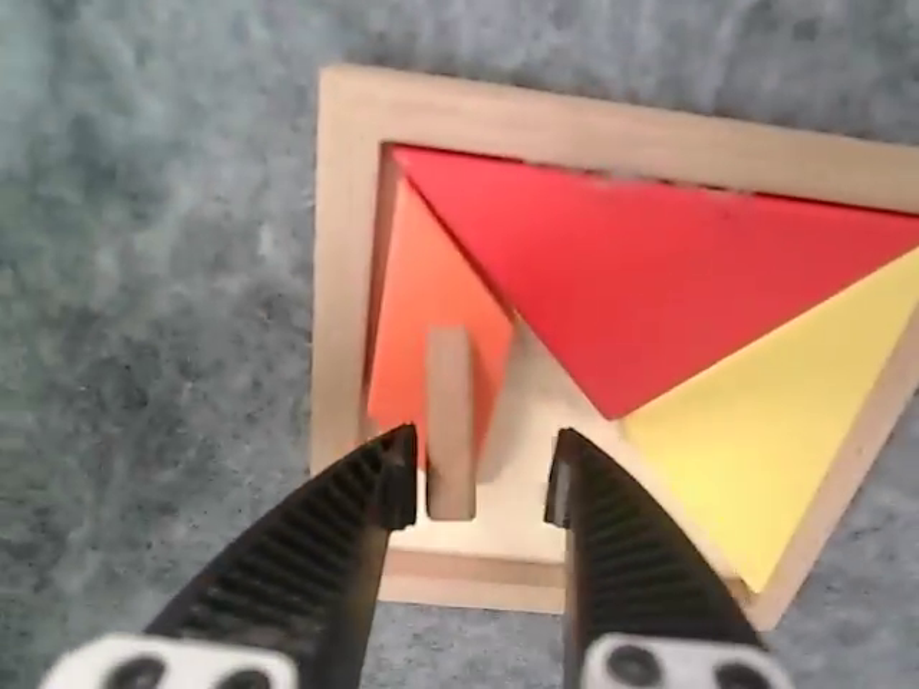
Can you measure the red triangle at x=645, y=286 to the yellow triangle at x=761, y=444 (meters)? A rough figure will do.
About 0.05 m.

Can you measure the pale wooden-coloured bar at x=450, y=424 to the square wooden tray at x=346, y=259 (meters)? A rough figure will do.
About 0.04 m.

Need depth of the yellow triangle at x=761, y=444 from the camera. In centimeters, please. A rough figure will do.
14 cm.

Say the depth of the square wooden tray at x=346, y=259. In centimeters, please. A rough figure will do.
Close to 12 cm.

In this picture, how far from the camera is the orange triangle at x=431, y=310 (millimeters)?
I'd say 121 mm.

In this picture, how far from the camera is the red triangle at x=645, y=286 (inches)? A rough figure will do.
It's 5 in away.

